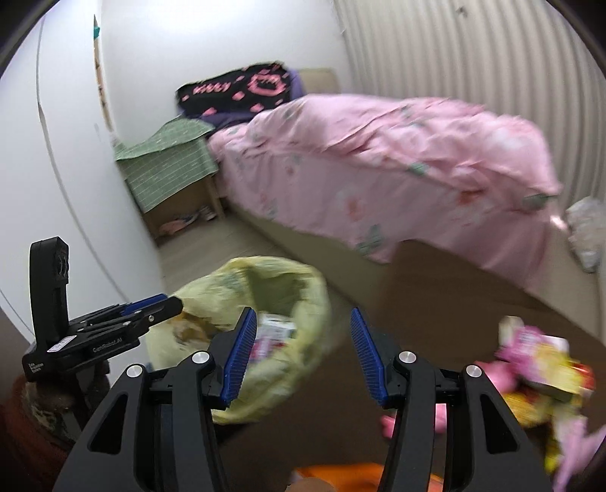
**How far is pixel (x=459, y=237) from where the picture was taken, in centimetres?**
38.5 centimetres

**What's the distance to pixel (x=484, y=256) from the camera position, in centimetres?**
34.5 centimetres

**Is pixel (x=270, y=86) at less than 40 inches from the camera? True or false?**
false

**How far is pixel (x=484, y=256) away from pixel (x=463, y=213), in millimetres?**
92 millimetres

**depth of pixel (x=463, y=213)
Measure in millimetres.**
359 millimetres

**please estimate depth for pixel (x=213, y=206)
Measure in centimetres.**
173.7 centimetres

